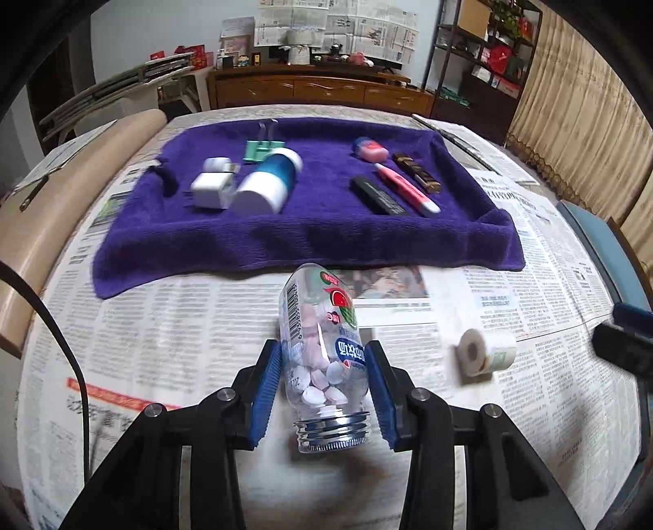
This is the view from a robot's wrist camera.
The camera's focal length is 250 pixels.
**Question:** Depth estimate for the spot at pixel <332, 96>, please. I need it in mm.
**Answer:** 1574 millimetres

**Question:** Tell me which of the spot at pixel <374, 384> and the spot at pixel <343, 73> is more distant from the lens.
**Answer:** The spot at pixel <343, 73>

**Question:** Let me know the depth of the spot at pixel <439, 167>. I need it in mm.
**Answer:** 263 millimetres

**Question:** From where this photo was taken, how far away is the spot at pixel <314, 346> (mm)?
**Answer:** 105 millimetres

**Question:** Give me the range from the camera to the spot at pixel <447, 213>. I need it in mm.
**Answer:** 223 millimetres

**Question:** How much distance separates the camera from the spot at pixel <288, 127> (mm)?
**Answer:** 269 millimetres

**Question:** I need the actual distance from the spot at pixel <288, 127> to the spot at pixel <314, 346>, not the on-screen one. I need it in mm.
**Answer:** 280 millimetres

